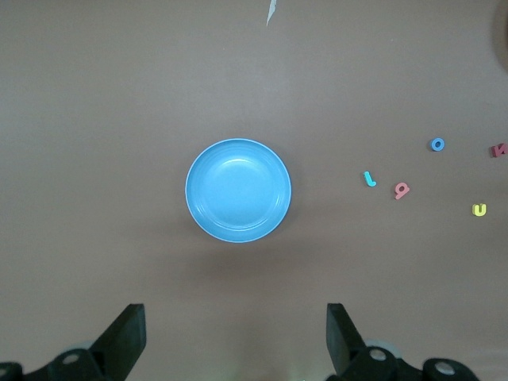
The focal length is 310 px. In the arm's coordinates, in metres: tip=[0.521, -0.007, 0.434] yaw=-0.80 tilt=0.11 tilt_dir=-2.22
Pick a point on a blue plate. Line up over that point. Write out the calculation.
Blue plate: pixel (237, 190)
Spot straight below the gripper: (247, 182)
Error right in the picture: about -0.018 m
Error up in the picture: about -0.016 m
Picture right, in the arm's axes = (cos(yaw), sin(yaw)) = (cos(-0.80), sin(-0.80)) = (0.697, -0.717)
Picture up, in the arm's axes = (-sin(yaw), cos(yaw)) = (0.717, 0.697)
Move = error right * picture right + error up * picture up = -0.018 * (0.697, -0.717) + (-0.016) * (0.717, 0.697) = (-0.024, 0.002) m
Target = tip + move = (0.521, -0.007) + (-0.024, 0.002) = (0.497, -0.005) m
Distance to move = sqrt((-0.024)^2 + 0.002^2) = 0.024 m
Lined up to begin with (within 0.02 m)? 0.024 >= 0.02, so no
